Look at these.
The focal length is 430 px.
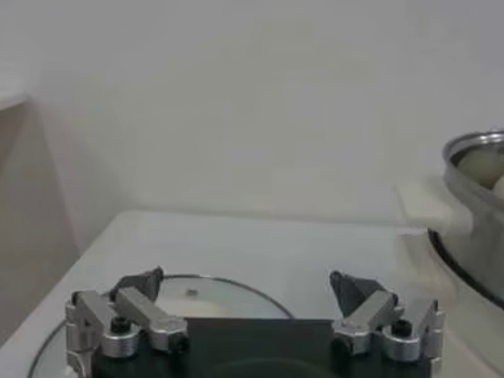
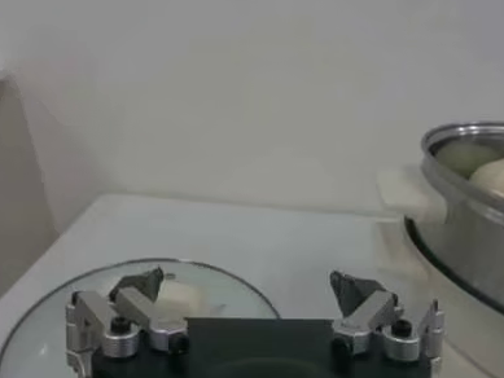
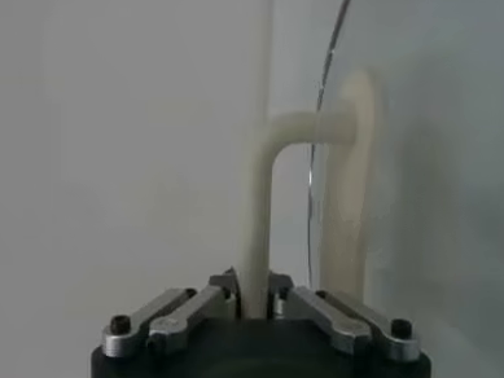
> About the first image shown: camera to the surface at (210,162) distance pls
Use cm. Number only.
72.5
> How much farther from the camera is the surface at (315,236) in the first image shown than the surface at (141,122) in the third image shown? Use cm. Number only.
17.8
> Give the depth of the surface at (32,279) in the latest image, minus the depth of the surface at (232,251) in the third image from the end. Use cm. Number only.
-9.1
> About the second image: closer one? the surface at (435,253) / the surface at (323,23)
surface at (435,253)
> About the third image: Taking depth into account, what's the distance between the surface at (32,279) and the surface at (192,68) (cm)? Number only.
34.2
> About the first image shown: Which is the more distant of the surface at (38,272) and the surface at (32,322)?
surface at (38,272)
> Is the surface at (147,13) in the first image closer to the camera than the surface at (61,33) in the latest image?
No
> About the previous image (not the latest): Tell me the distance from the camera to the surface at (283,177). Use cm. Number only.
72.2
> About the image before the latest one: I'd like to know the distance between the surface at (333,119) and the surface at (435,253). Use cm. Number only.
37.5
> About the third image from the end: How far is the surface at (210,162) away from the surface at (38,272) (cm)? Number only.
45.1
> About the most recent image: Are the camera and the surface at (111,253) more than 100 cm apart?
No
